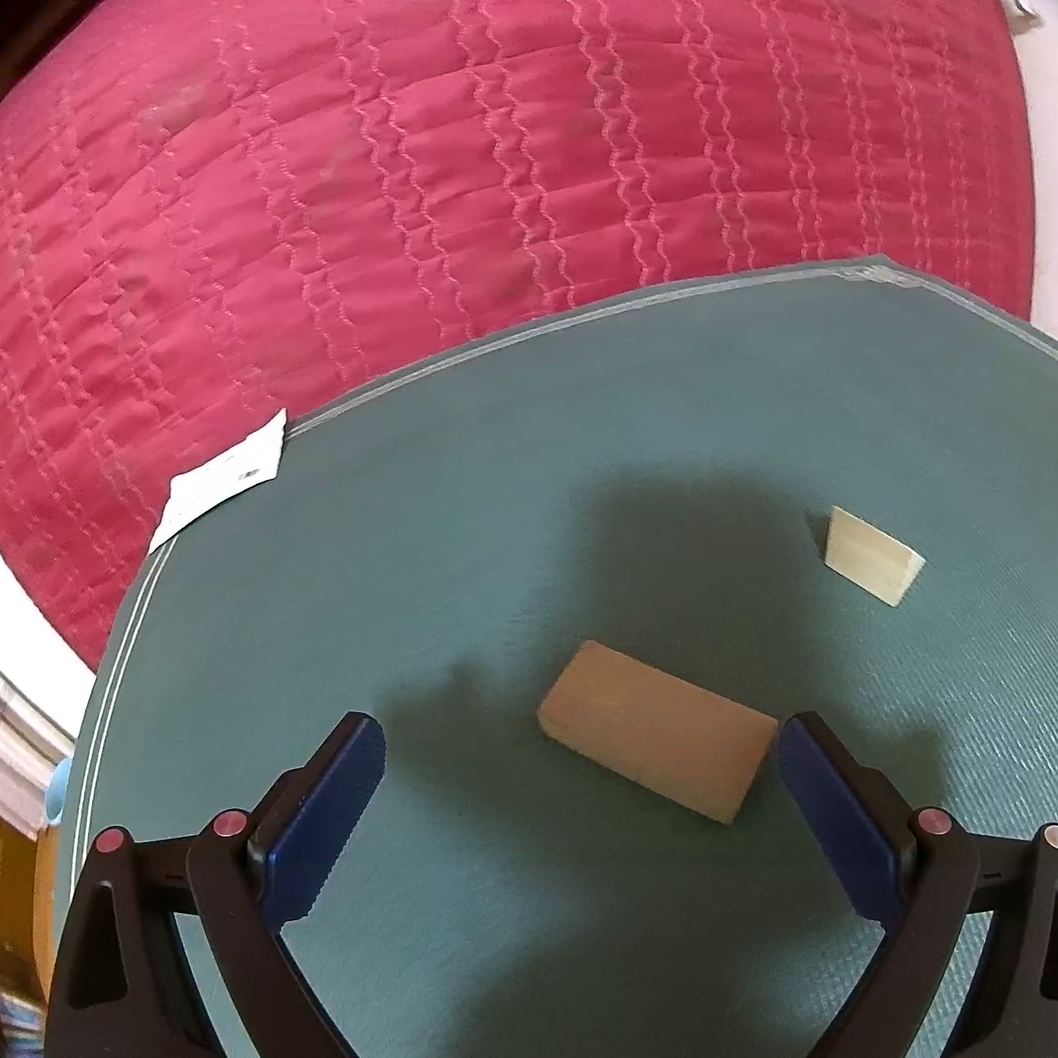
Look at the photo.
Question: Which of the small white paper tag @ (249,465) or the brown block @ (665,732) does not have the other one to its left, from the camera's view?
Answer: The small white paper tag

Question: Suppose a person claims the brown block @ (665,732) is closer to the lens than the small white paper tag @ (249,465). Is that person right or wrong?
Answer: Right

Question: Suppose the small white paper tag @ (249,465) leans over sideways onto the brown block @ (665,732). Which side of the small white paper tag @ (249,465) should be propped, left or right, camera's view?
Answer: Right

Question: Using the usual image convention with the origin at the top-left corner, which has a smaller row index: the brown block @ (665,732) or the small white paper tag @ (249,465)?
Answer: The small white paper tag

